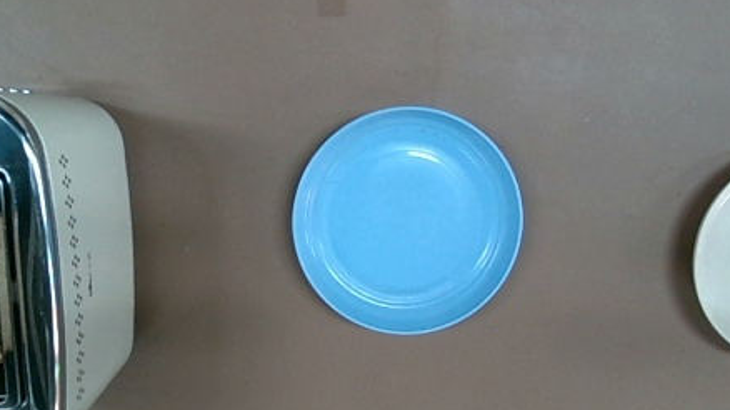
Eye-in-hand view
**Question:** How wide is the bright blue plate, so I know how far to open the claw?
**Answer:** 0.197 m.

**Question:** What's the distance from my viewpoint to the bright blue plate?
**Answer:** 0.565 m.

